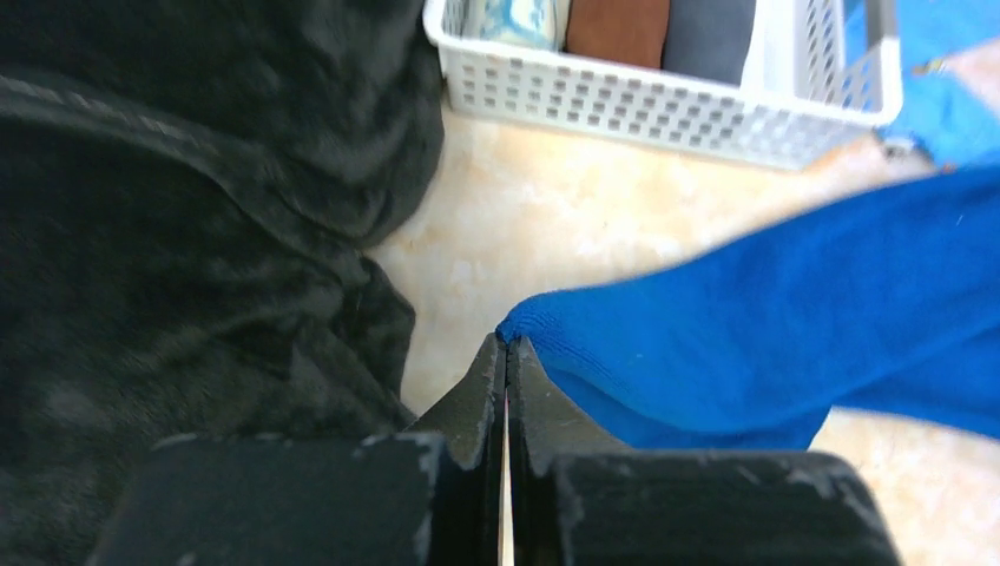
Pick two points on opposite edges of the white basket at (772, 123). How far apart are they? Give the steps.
Actual size: about 28.7 cm
Edge pixels: (447, 84), (901, 84)
Size in the image = 901 - 447 = 454 px
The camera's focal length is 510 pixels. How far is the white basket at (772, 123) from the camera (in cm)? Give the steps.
Depth = focal length * actual size / size in the image = 510 * 28.7 / 454 = 32.2 cm
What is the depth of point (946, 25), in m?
0.432
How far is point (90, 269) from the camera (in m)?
0.157
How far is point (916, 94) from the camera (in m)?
0.401
